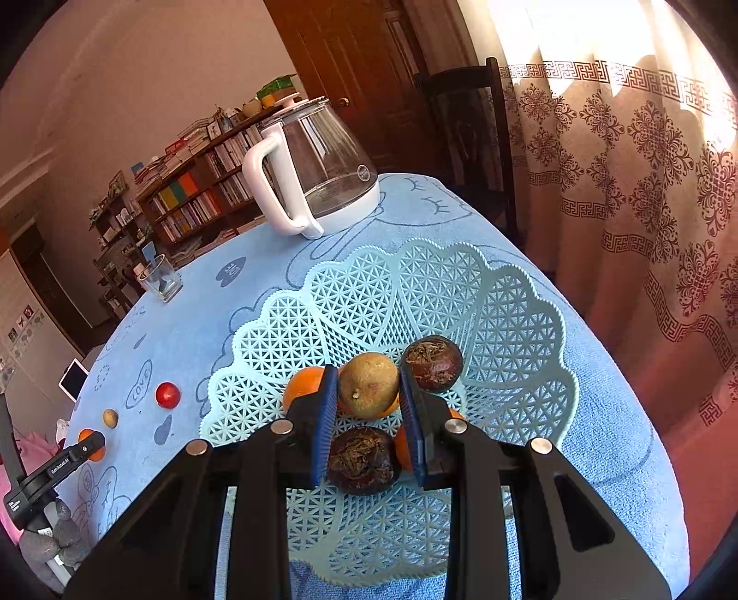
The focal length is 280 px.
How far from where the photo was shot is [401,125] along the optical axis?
1623mm

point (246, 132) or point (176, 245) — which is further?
point (176, 245)

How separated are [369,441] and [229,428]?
0.091 metres

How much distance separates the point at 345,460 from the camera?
5.14 inches

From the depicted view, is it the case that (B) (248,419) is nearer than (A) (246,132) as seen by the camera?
Yes

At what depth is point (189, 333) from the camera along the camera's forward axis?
339mm

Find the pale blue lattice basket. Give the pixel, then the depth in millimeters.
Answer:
[414,277], 212 millimeters

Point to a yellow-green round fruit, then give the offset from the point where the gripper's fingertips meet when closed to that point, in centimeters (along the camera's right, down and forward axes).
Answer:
(367, 384), offset (0.0, -0.3, -1.5)

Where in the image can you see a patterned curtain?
(646, 207)

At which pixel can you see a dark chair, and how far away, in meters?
(467, 139), 0.991 meters

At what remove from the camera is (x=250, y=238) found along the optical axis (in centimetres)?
50.9

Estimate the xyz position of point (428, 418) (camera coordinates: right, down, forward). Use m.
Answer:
(0.019, 0.036, 0.081)

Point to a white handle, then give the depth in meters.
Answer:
(289, 178), 0.331 meters

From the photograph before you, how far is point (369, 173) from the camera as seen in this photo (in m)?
0.373

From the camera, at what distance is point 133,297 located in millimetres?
1777

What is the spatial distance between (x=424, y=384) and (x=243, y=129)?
200.1cm

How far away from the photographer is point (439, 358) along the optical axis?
0.534ft

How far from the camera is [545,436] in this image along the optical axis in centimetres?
9.3

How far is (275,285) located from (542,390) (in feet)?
0.986

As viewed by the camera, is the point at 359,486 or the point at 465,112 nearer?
the point at 359,486

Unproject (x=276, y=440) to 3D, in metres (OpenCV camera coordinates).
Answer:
(-0.024, 0.038, 0.069)

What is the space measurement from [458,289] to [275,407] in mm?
155
